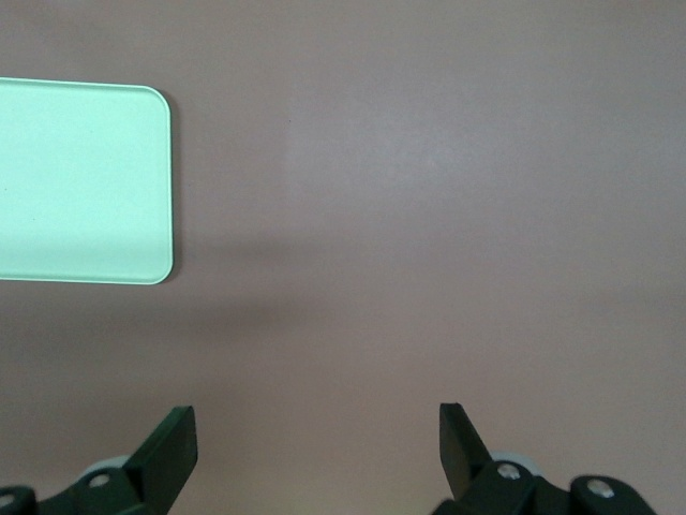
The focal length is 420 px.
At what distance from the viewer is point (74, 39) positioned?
0.533 m

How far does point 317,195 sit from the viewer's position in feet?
1.882

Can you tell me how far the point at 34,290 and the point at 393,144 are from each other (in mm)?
544

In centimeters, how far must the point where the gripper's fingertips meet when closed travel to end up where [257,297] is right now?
44.4

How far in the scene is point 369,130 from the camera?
0.562 meters

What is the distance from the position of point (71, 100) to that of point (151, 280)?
0.850ft

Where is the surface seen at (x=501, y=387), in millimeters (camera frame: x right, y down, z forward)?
(235, 194, 624)

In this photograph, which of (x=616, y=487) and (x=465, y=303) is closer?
(x=616, y=487)

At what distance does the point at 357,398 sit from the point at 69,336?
428mm

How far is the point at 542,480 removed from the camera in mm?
107

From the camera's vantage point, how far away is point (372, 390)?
0.618 meters

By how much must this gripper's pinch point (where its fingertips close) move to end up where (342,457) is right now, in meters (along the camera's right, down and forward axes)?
(0.006, 0.244, 0.469)

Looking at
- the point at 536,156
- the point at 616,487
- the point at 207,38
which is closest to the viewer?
the point at 616,487

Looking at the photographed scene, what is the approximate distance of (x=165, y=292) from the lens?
0.587 metres

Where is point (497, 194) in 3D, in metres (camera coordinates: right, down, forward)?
(0.214, -0.090, 0.581)

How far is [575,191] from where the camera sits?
0.583 m

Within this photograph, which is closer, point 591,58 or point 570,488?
point 570,488

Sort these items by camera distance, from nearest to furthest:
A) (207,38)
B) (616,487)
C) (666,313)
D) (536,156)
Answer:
(616,487) → (207,38) → (536,156) → (666,313)

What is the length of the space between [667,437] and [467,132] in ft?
1.872

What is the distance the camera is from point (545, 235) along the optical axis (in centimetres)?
59.1

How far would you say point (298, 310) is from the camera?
0.597m

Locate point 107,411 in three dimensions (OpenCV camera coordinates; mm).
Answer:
(-354, 226, 611)

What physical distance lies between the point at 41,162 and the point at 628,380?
2.965 ft

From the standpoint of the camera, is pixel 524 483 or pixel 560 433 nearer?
pixel 524 483

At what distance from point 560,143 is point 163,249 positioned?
22.48 inches

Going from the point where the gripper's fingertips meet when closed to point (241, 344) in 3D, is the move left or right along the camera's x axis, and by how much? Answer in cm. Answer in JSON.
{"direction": "left", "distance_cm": 14.0}

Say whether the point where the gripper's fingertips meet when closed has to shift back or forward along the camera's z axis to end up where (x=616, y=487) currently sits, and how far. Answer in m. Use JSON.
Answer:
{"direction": "back", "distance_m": 0.071}
